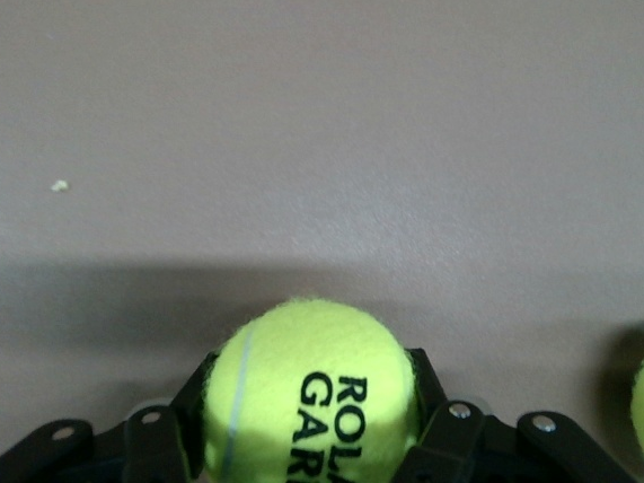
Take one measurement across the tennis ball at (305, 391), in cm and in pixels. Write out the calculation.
Physical size ≈ 6.0 cm
Endpoints: (204, 391), (414, 391)
Size in pixels = 414 − 204 = 210 px
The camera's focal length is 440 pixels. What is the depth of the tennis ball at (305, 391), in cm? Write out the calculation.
Depth = focal length × physical size / size in pixels = 440 × 6.0 / 210 = 12.6 cm
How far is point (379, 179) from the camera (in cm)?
17.9
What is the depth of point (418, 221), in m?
0.18
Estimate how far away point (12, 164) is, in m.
0.16
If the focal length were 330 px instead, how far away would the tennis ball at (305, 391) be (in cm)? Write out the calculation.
Depth = focal length × physical size / size in pixels = 330 × 6.0 / 210 = 9.4 cm
